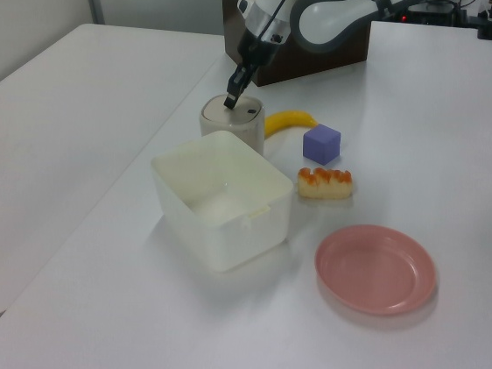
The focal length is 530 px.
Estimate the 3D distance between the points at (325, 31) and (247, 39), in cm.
19.8
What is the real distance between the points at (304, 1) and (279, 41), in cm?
12.9
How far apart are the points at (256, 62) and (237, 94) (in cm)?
7.6
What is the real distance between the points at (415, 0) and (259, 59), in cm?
30.7
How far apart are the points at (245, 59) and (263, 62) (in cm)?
3.5
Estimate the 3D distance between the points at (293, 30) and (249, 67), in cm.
16.0
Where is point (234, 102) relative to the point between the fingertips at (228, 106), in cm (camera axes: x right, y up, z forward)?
1.1, 0.7, -1.7
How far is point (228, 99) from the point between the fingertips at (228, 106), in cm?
2.7
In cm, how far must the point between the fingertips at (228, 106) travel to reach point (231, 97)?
3.1
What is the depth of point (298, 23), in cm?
87.6
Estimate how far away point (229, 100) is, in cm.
111.3
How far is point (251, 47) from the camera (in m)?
1.02
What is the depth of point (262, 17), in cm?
97.5
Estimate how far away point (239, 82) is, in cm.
103.6
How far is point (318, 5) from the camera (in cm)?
85.4
